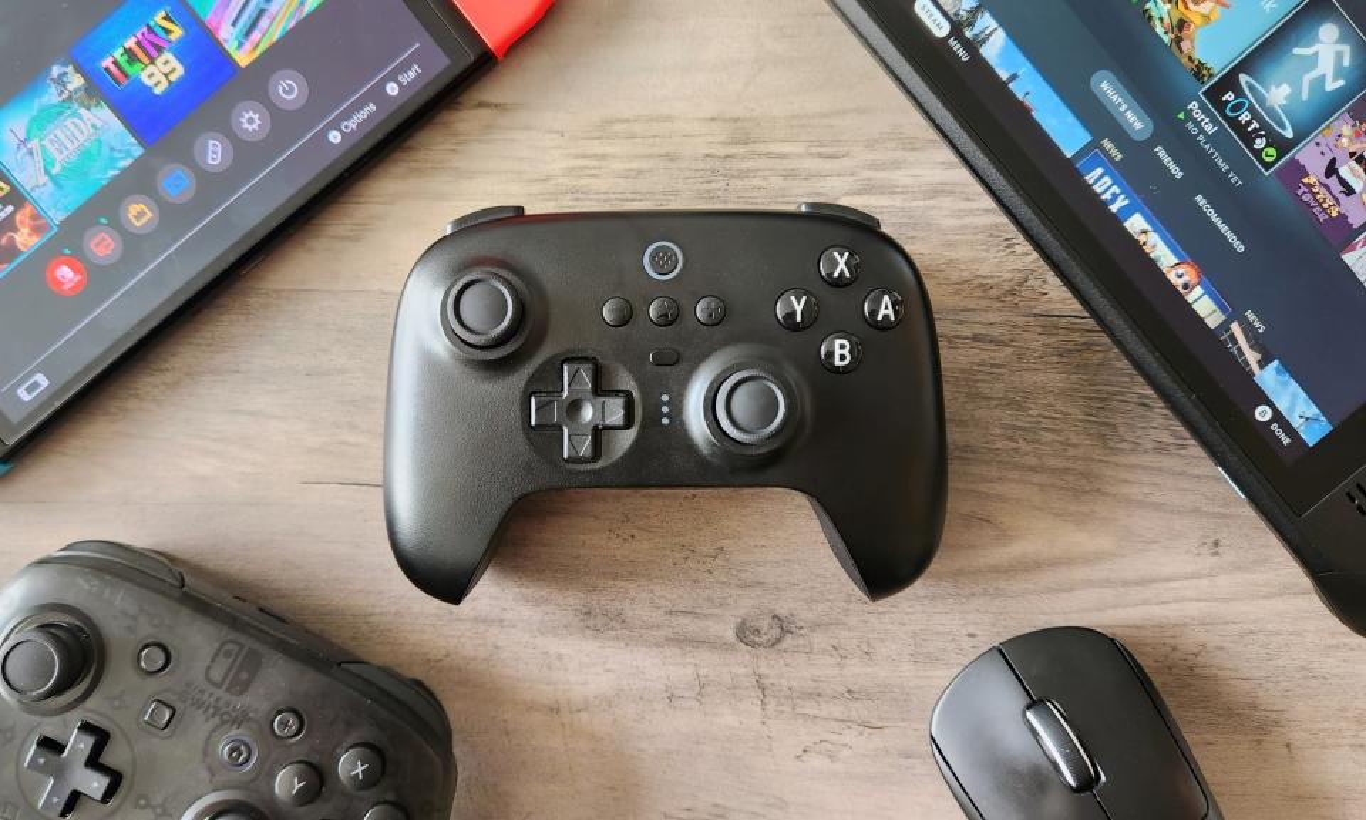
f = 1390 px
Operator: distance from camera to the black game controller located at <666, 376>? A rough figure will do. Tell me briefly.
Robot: 36 centimetres from the camera.
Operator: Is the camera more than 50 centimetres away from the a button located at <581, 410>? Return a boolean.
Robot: false
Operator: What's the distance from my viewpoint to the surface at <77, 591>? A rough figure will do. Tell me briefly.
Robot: Depth: 36 centimetres.
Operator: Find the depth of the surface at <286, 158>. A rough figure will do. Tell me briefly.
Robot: Looks like 39 centimetres.
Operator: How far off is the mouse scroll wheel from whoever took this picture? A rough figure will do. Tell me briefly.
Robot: It's 36 centimetres away.
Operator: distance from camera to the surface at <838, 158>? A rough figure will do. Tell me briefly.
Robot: Maybe 40 centimetres.
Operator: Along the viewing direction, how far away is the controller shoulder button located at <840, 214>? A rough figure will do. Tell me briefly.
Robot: Approximately 37 centimetres.
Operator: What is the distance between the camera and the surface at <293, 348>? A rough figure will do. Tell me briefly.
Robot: I'd say 40 centimetres.
